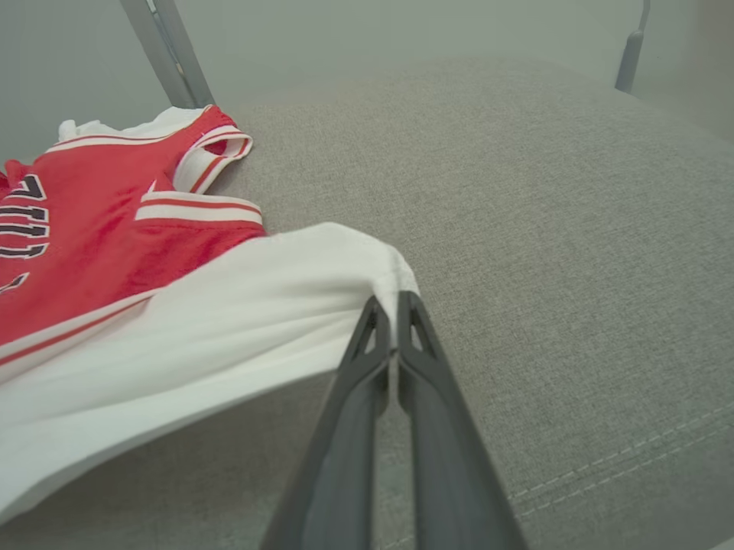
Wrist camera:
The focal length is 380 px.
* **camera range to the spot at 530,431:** 14 centimeters
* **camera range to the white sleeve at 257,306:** 12 centimeters
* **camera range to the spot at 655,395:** 14 centimeters
